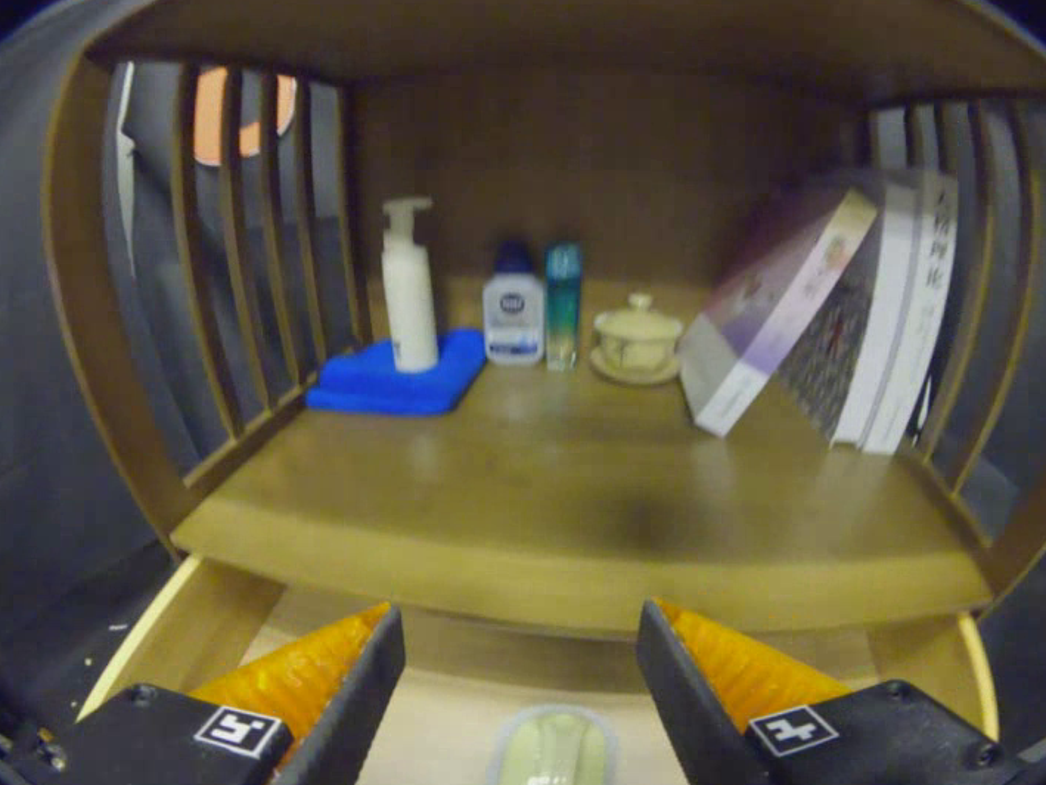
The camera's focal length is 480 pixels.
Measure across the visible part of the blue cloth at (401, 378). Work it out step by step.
True size ≈ 16.4 cm
Opposite edges: (307, 393), (481, 366)
Size in the image = sqrt((481 - 307)^2 + (393 - 366)^2) = 176 px
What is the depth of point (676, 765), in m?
0.21
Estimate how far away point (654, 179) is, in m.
0.38
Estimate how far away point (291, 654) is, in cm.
10.2
